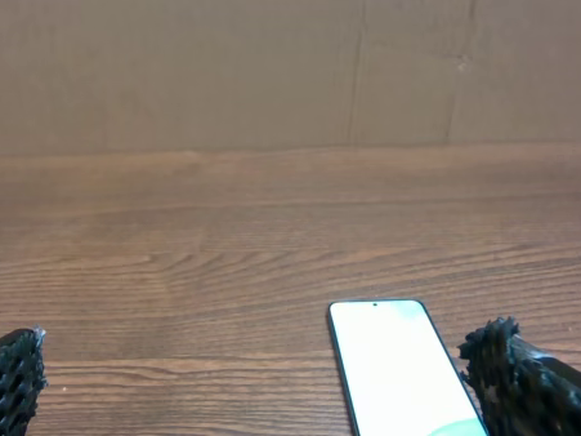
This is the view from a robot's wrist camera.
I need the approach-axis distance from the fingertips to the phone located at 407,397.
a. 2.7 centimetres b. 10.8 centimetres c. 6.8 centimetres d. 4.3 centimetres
b
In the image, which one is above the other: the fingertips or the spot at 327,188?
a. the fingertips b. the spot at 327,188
b
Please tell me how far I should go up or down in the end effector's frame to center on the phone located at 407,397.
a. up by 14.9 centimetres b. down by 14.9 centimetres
b
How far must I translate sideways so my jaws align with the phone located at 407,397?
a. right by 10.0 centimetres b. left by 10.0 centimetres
a
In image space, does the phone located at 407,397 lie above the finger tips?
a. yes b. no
b
